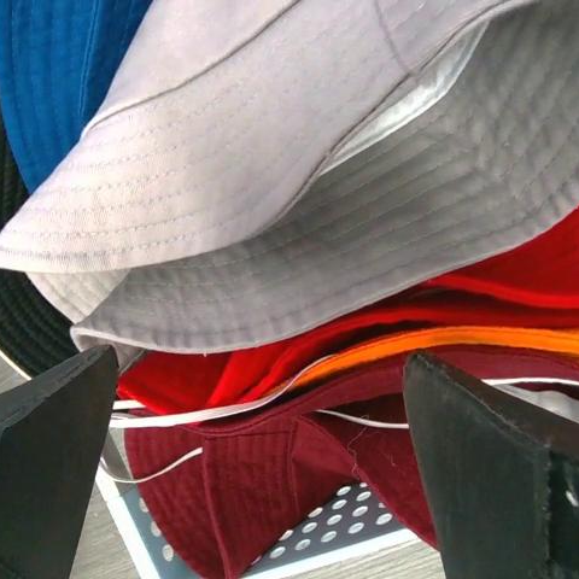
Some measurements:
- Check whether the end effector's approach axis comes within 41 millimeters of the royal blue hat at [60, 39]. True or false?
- false
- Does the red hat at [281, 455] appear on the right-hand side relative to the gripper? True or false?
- true
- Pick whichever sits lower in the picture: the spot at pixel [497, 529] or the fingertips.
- the spot at pixel [497, 529]
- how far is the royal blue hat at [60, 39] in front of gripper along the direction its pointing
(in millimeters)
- 118 millimeters
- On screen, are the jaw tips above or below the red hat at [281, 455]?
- above
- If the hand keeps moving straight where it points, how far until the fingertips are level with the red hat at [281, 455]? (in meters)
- 0.029 meters
